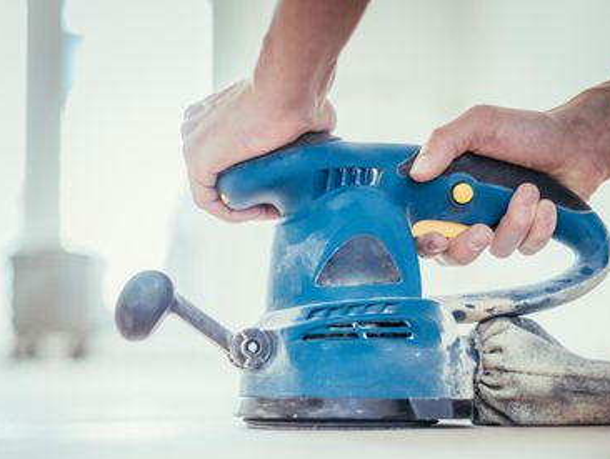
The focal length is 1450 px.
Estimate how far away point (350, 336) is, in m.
0.89
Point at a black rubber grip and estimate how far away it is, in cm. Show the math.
Pixel: (509, 177)
Opposite edges: (404, 161), (589, 206)
Span in the image = √((589 - 404)² + (206 - 161)²) = 190 px
Real span ≈ 12.8 cm
Depth = focal length · real span / span in the image = 1450 · 12.8 / 190 = 97.7 cm
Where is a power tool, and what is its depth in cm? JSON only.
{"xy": [375, 284], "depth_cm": 91.4}
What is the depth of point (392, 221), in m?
0.93
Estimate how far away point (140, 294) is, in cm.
85.7
